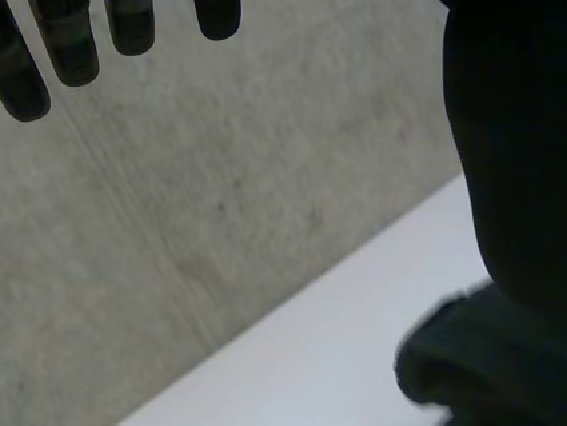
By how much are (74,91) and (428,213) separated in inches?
19.32

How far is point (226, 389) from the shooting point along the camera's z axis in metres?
0.527

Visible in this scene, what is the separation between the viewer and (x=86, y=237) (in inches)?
23.05

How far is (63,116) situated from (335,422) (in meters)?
0.443

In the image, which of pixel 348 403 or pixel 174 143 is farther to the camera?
pixel 174 143

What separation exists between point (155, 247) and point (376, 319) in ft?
0.909

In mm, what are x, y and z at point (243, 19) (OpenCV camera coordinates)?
(-54, -256, 704)

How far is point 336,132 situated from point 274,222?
0.164m

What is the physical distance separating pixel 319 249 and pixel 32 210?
37.4cm

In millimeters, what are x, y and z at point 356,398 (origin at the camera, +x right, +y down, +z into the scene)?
(55, 139, 393)

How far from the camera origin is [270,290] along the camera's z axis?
0.691m

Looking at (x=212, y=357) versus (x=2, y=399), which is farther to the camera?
(x=212, y=357)

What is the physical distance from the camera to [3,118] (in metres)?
0.555

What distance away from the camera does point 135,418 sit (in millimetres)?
572

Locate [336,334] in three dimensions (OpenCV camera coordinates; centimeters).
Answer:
(5.2, 12.0, 51.8)

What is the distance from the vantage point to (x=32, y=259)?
0.556m

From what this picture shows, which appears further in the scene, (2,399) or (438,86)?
(438,86)

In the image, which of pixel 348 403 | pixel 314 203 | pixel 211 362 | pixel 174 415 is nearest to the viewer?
pixel 348 403

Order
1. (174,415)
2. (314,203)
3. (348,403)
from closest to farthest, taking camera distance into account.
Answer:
(348,403) → (174,415) → (314,203)

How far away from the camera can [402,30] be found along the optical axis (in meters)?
0.832

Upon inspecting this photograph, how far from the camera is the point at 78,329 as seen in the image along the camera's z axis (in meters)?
0.573

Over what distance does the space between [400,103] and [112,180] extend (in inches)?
17.77

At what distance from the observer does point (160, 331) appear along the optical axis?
0.617m
